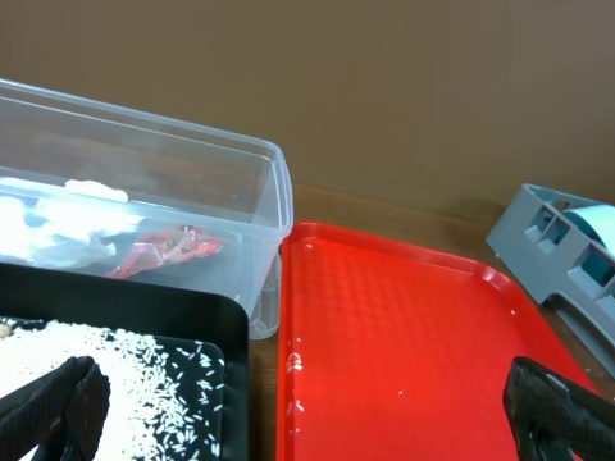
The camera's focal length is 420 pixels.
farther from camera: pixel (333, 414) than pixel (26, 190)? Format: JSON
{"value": true}
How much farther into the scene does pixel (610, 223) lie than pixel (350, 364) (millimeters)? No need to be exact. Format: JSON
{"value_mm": 133}
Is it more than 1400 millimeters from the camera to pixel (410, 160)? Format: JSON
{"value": false}
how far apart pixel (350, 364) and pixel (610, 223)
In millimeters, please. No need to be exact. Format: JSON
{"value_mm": 360}
